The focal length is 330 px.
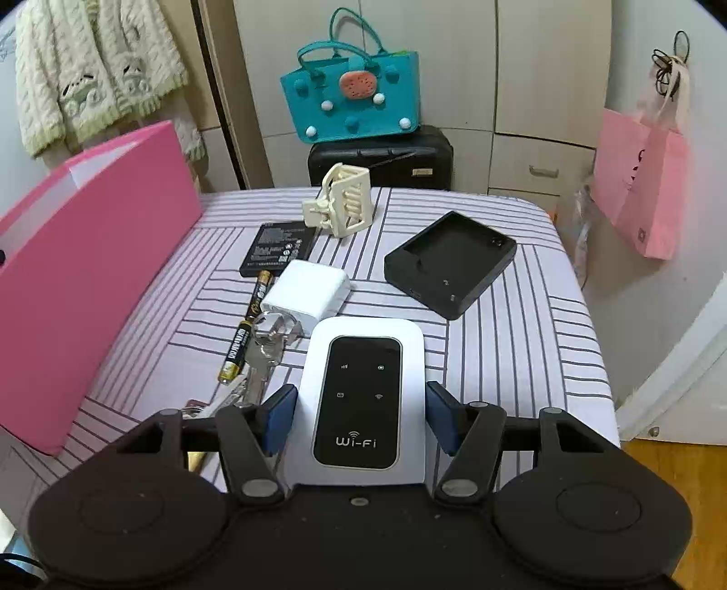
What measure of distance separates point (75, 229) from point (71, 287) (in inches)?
1.59

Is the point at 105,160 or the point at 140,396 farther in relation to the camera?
the point at 105,160

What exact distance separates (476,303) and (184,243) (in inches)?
10.49

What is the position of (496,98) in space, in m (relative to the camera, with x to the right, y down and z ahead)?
(0.378, -0.601, 0.740)

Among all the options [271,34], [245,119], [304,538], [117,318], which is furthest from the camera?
[245,119]

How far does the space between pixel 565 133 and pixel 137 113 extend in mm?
1300

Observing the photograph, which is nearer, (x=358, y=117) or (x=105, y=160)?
(x=105, y=160)

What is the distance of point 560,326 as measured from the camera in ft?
0.598

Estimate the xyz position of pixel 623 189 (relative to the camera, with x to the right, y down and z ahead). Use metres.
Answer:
(0.583, -0.277, 0.540)

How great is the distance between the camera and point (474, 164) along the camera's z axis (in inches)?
35.98

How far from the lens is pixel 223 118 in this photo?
69.9cm

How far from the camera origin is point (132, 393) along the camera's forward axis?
0.181m

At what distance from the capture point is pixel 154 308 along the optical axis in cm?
23.3

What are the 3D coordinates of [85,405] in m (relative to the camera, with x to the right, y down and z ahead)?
(-0.196, 0.065, 0.175)

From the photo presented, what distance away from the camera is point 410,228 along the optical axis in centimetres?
26.6

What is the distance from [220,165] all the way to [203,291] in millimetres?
1163

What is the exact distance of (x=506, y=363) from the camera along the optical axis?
172mm

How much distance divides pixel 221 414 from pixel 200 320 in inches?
6.10

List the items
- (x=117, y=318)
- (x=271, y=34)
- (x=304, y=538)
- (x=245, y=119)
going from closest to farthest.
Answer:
(x=304, y=538), (x=117, y=318), (x=271, y=34), (x=245, y=119)

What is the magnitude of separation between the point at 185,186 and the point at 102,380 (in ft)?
0.671

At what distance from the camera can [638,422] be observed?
2.008ft

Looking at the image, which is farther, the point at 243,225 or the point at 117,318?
the point at 243,225

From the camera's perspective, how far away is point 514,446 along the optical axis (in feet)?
0.269
